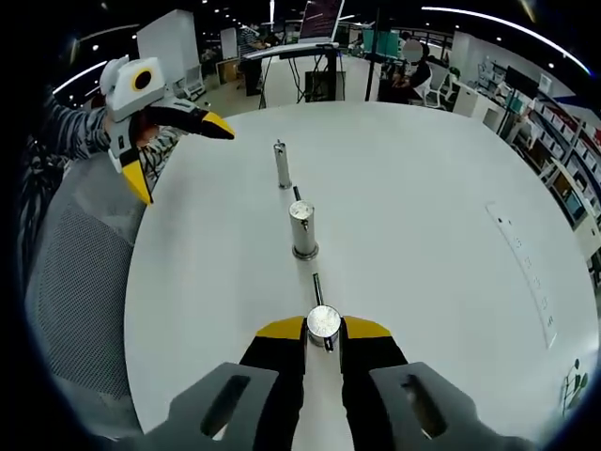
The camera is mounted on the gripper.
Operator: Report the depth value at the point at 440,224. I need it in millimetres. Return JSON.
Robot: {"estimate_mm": 226}
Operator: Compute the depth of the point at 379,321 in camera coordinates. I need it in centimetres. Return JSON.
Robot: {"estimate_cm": 16.2}
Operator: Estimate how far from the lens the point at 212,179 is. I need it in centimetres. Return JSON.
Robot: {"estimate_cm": 27.9}
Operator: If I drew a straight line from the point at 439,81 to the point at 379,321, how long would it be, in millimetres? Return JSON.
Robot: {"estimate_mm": 2621}
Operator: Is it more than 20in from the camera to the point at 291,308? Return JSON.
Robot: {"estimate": false}
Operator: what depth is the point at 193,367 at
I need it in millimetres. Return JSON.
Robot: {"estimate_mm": 130}
